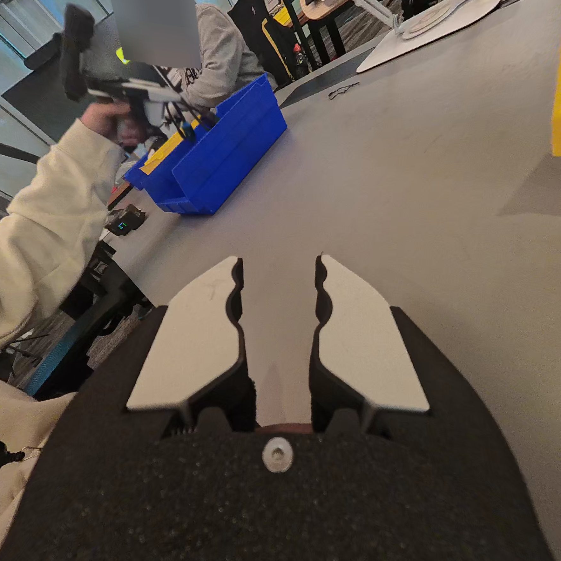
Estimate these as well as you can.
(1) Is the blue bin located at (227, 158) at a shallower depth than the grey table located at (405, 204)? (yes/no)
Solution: no
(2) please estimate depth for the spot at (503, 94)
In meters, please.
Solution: 0.236 m
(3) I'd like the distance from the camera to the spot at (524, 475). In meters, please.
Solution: 0.102 m
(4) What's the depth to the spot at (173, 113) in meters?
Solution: 0.527 m
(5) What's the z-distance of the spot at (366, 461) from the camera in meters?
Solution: 0.049 m
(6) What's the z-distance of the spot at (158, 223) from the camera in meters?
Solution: 0.709 m
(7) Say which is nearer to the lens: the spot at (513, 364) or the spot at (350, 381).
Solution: the spot at (350, 381)
